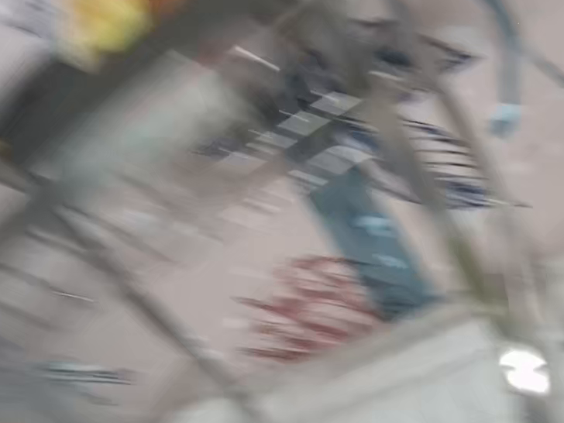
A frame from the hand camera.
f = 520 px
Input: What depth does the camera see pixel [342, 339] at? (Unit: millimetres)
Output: roughly 703 millimetres
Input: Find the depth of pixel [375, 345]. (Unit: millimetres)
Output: roughly 594 millimetres
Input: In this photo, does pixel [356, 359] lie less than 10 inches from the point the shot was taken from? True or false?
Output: false
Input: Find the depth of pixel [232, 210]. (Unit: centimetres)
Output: roughly 67.6 centimetres
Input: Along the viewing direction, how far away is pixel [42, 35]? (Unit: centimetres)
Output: roughly 64.0 centimetres
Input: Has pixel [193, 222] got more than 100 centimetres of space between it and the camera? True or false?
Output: false
